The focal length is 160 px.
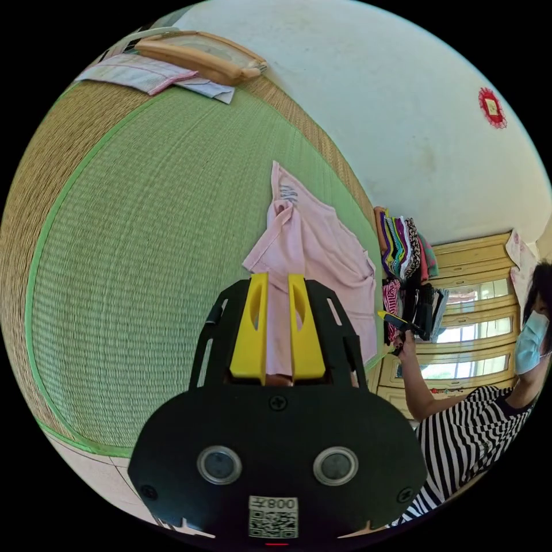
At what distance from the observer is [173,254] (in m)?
0.167

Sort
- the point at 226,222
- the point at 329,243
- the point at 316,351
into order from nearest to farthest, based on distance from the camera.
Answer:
the point at 316,351 → the point at 226,222 → the point at 329,243

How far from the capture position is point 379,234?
3.451 ft

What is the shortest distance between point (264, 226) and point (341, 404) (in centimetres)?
27.2

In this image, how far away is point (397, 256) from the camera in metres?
0.976

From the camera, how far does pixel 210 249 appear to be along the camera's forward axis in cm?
20.2

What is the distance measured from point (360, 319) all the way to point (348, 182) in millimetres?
677

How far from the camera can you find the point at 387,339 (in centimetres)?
88.5

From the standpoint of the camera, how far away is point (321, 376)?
0.204ft

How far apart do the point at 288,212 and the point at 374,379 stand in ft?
7.168

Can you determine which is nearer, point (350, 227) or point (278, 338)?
point (278, 338)

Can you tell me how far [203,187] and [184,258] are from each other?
0.365 ft

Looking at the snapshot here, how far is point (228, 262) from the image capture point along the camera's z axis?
0.722 feet

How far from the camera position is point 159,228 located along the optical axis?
0.509ft

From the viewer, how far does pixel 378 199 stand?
3.419 ft

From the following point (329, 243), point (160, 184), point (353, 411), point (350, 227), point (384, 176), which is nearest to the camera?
point (353, 411)

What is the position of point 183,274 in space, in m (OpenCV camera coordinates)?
(-0.113, -0.008, 0.174)

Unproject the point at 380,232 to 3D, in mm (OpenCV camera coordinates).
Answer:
(772, -371, 1048)

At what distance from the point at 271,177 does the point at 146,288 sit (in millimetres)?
305

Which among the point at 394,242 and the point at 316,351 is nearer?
the point at 316,351

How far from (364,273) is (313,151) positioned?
52.6 cm

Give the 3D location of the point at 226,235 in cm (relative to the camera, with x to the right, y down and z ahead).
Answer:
(-7.4, -6.6, 22.1)

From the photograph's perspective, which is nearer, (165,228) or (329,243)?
(165,228)
